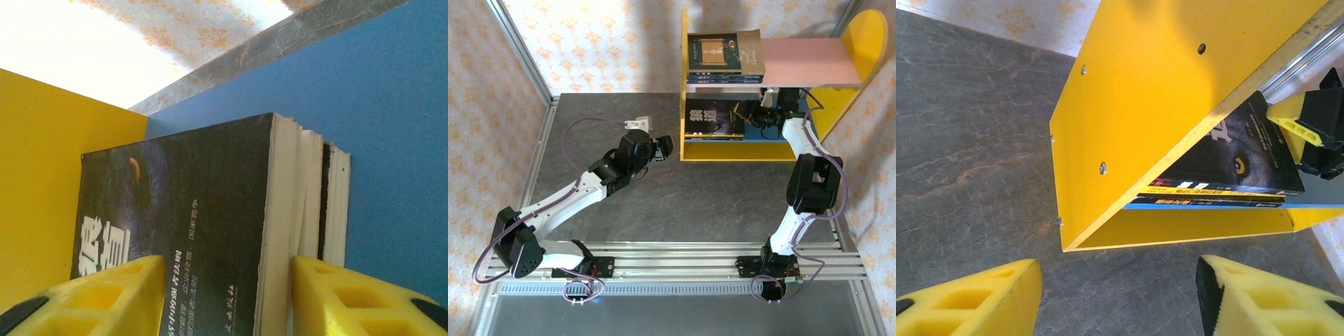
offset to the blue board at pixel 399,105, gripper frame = 6.5 cm right, 4.8 cm up, 3.4 cm forward
